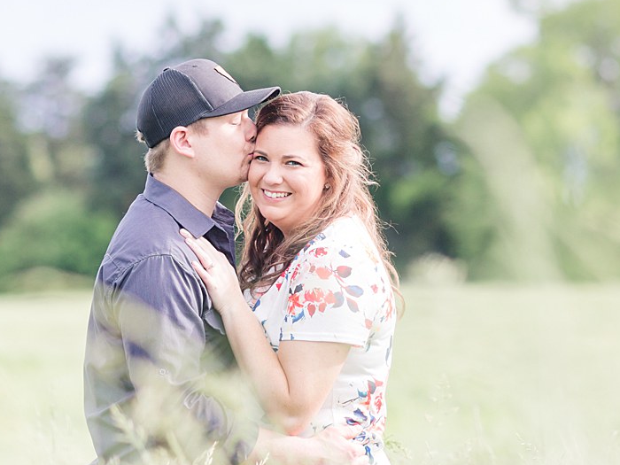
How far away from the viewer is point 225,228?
4524mm

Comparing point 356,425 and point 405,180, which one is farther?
point 405,180

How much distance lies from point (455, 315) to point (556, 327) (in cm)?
57

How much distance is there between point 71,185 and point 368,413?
4834 cm

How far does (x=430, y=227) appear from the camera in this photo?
123 ft

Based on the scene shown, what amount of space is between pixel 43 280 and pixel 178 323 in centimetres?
73

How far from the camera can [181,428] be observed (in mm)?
3868

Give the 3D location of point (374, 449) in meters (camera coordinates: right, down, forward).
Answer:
(0.25, 0.82, 4.19)

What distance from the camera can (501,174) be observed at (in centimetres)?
303

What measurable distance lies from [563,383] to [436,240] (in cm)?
3099

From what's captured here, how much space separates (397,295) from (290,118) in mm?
827

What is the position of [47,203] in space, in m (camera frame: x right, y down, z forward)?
(-10.19, -1.18, 44.54)

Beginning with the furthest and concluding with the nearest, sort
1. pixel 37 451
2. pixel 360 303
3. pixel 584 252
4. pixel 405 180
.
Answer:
pixel 405 180, pixel 37 451, pixel 360 303, pixel 584 252

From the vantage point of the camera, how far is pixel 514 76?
131 feet

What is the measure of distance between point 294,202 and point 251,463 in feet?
3.26

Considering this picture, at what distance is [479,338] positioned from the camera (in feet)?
13.0

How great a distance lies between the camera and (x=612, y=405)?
12.3ft

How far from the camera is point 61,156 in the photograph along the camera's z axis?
52.1 m

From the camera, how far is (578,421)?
379cm

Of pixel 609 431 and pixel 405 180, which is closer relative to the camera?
pixel 609 431

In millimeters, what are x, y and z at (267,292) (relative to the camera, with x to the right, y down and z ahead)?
(-160, 228, 4242)

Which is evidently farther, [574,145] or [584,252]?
[574,145]

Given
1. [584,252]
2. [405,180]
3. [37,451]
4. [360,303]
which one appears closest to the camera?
[584,252]
